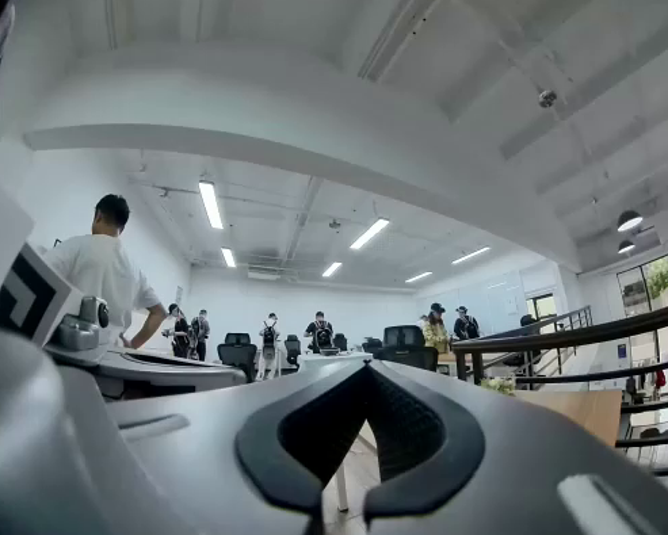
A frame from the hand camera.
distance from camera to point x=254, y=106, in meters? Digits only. 1.154
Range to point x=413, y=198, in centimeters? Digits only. 159.0
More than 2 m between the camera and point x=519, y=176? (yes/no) Yes.
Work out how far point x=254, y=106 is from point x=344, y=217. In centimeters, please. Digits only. 353.2
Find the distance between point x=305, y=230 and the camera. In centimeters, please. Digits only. 509.7
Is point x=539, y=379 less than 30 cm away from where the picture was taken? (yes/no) No.
